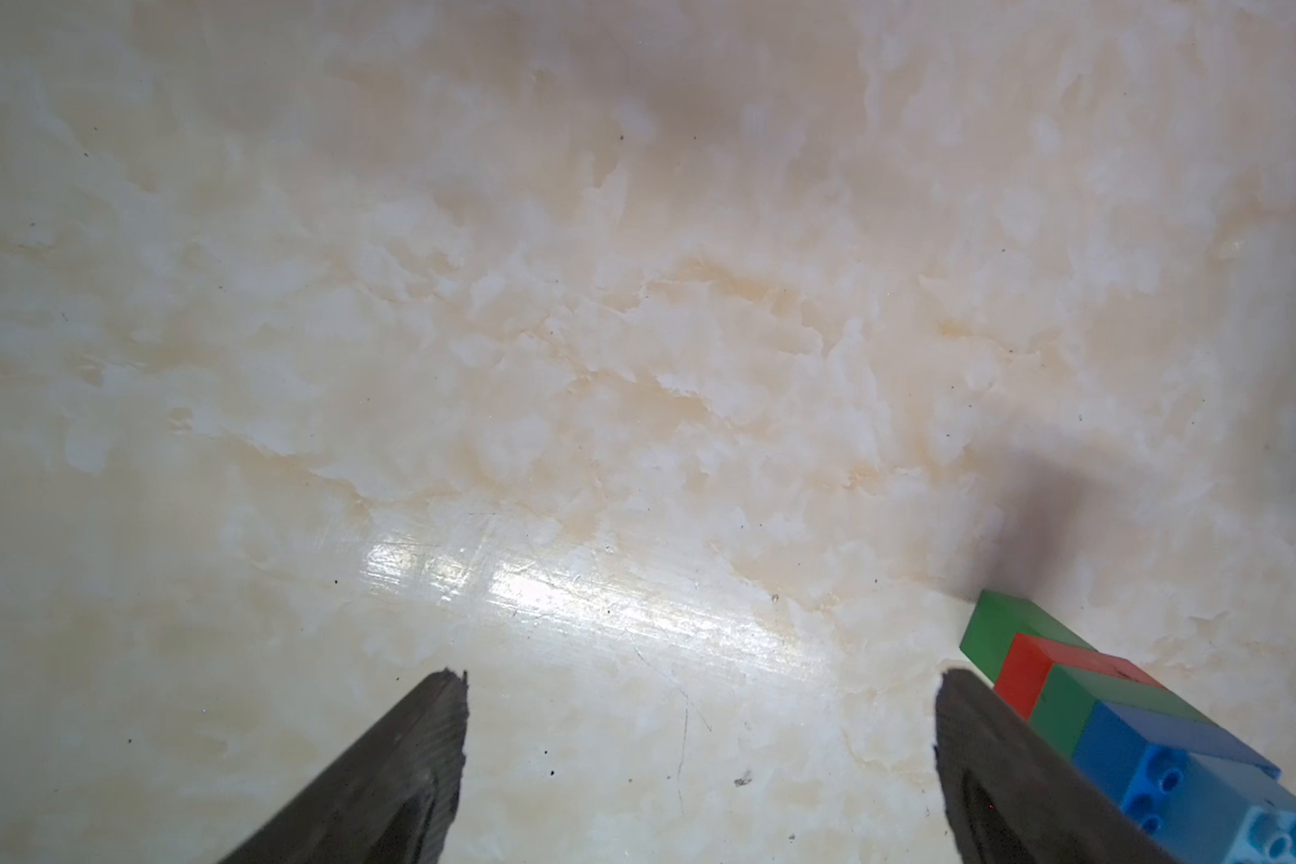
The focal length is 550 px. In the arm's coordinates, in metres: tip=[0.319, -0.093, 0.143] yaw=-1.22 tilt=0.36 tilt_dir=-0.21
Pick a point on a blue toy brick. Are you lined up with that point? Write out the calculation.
Blue toy brick: at (1234, 829)
Spot straight below the gripper: (627, 478)
Gap right in the image ~ 0.167 m
Gap up in the image ~ -0.077 m
Image right, in the arm's axes = (cos(yaw), sin(yaw)) = (cos(-1.22), sin(-1.22)) = (0.344, -0.939)
Image up, in the arm's axes = (-sin(yaw), cos(yaw)) = (0.939, 0.344)
Move = gap right * image right + gap up * image up = 0.167 * (0.344, -0.939) + (-0.077) * (0.939, 0.344) = (-0.015, -0.183) m
Target = tip + move = (0.319, -0.093) + (-0.015, -0.183) = (0.304, -0.276) m
Distance to move = sqrt((-0.015)**2 + (-0.183)**2) = 0.184 m
Lined up (within 0.02 m)? 0.184 >= 0.02, so no
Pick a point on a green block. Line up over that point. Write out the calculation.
Green block: at (1006, 614)
Spot straight below the gripper: (627, 478)
Gap right in the image ~ 0.172 m
Gap up in the image ~ -0.067 m
Image right, in the arm's axes = (cos(yaw), sin(yaw)) = (cos(-1.22), sin(-1.22)) = (0.344, -0.939)
Image up, in the arm's axes = (-sin(yaw), cos(yaw)) = (0.939, 0.344)
Move = gap right * image right + gap up * image up = 0.172 * (0.344, -0.939) + (-0.067) * (0.939, 0.344) = (-0.004, -0.185) m
Target = tip + move = (0.319, -0.093) + (-0.004, -0.185) = (0.315, -0.278) m
Distance to move = sqrt((-0.004)**2 + (-0.185)**2) = 0.185 m
Lined up before the move (within 0.02 m)? 0.185 >= 0.02, so no
